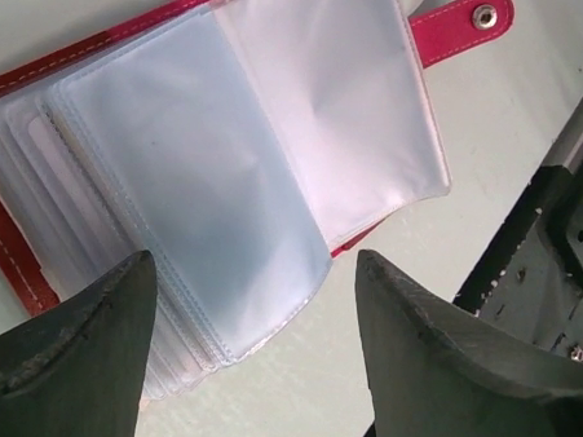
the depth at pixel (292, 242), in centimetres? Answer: 17.9 cm
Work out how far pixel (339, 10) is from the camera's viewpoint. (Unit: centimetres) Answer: 18.6 cm
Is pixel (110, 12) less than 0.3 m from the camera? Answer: yes
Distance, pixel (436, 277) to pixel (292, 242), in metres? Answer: 0.096 m
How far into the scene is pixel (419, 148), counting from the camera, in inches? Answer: 8.2 in
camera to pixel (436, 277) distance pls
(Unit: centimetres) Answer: 24.9 cm
